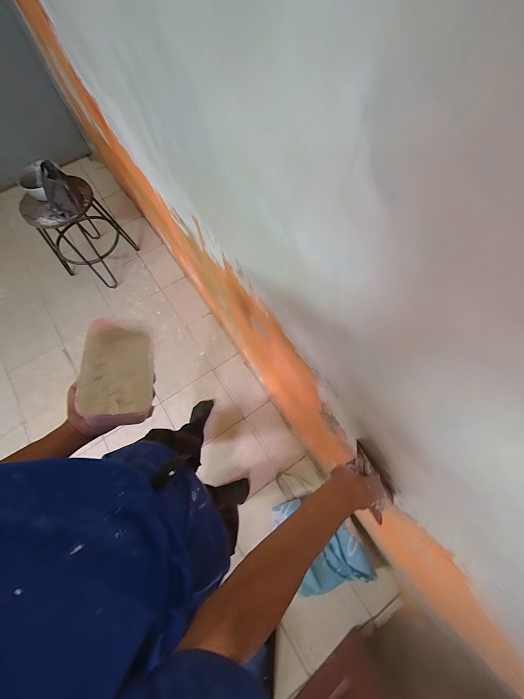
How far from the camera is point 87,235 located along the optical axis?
1770 millimetres

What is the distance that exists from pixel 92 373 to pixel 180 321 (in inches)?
44.44

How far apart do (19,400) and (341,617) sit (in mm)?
1811

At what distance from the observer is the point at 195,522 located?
44.0 cm

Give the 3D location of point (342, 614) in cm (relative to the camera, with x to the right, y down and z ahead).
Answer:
(32.1, 105.7, 110.3)

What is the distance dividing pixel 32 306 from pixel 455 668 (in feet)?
8.190

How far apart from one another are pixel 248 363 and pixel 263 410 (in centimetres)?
25.9

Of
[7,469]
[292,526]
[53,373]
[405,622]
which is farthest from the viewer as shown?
[53,373]

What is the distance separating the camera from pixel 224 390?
143.6 cm

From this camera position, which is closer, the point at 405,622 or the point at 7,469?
the point at 7,469

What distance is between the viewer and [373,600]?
3.582ft

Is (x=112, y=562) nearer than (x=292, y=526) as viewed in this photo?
Yes

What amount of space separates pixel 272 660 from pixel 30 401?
5.304ft

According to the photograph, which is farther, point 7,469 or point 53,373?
point 53,373

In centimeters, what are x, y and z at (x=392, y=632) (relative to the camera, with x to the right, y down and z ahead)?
(48.3, 104.5, 102.3)

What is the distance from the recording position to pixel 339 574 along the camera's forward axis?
1.115 metres

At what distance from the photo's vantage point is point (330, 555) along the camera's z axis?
1.149m

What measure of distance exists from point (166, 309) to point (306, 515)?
1.454 meters

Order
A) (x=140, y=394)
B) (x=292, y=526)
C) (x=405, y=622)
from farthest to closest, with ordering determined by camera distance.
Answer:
(x=405, y=622), (x=140, y=394), (x=292, y=526)

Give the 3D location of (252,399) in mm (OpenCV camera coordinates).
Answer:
(-46, 254, 1410)

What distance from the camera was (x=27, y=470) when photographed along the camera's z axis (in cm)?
31.7

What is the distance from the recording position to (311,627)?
1.106 meters

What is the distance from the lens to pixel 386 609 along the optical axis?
1.115m
